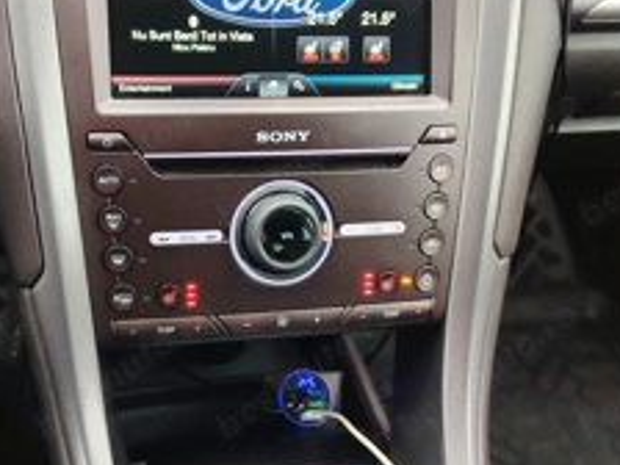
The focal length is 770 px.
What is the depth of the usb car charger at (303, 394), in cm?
48.5
